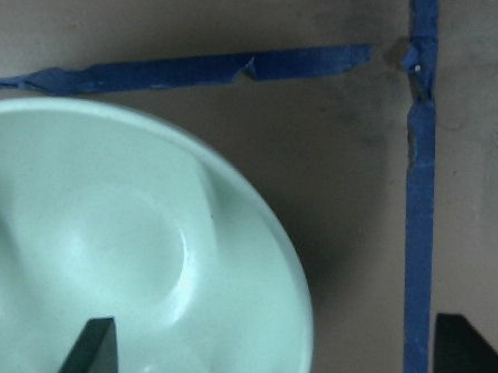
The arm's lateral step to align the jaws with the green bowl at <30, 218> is 8.4 cm to the left.
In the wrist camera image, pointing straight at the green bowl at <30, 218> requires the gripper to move up.
